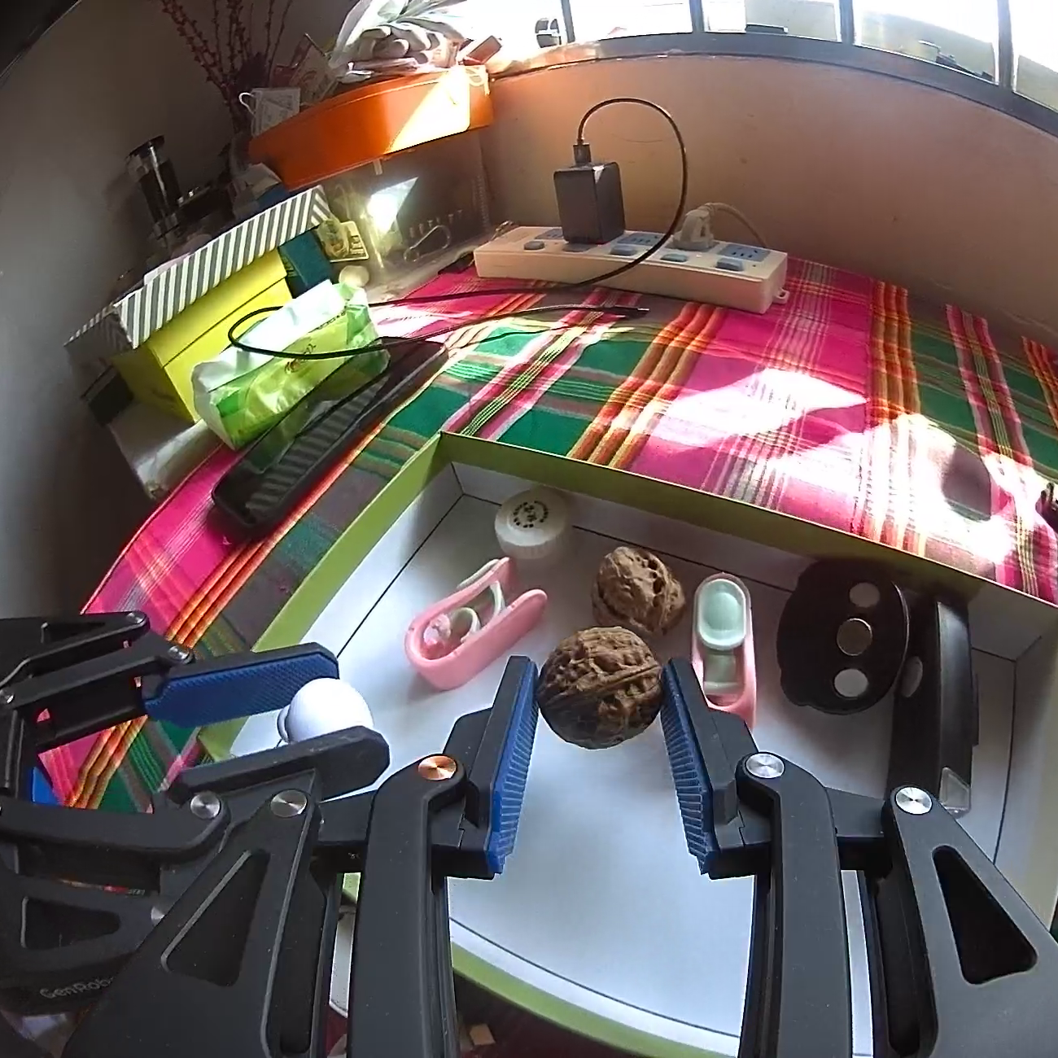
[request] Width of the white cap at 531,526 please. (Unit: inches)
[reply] 1.0
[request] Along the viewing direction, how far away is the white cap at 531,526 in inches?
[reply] 6.8
